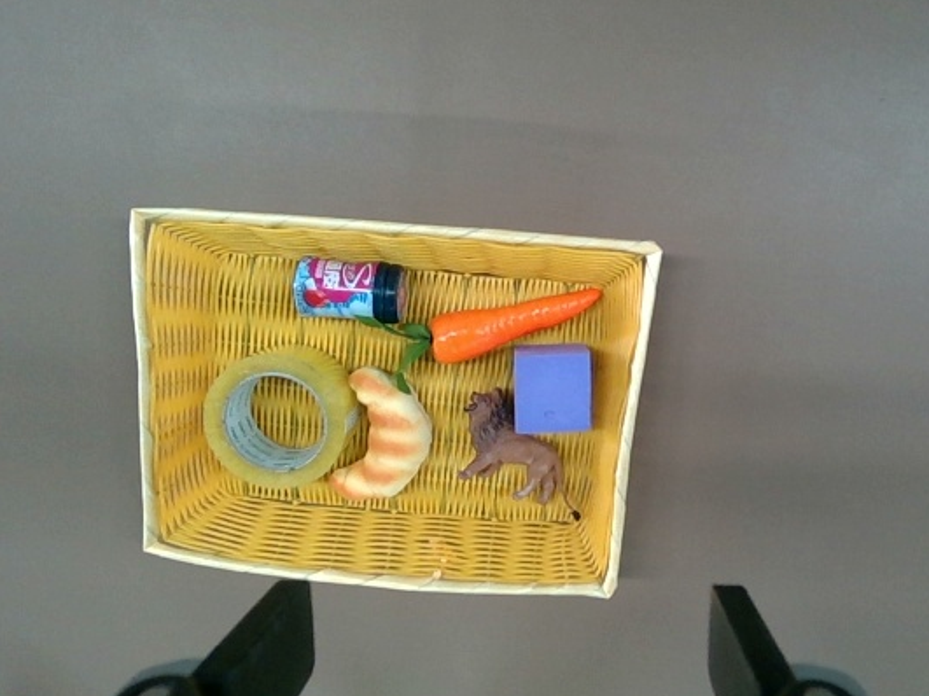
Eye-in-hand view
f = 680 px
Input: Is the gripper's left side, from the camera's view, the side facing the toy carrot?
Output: yes
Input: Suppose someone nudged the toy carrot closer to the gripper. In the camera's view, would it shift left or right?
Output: right
